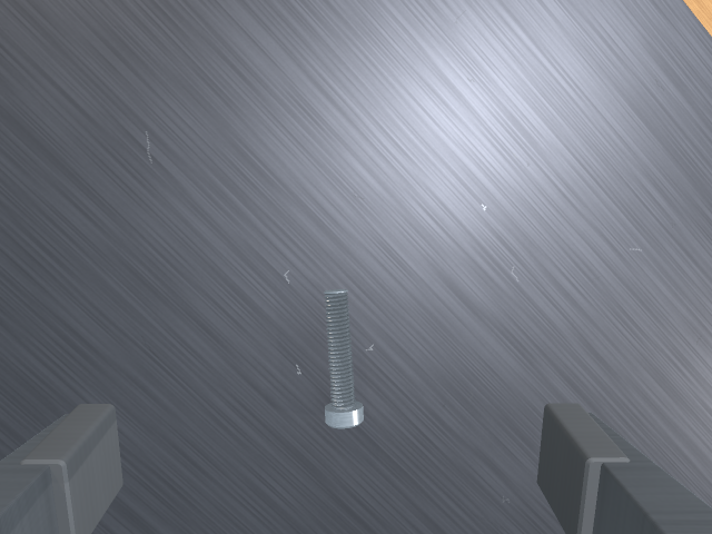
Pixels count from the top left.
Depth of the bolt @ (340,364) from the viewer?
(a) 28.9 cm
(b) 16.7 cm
(b) 16.7 cm

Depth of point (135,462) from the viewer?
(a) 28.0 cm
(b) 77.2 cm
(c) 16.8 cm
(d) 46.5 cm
(c) 16.8 cm

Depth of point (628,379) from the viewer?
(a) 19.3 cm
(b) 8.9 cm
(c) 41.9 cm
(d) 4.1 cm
(a) 19.3 cm

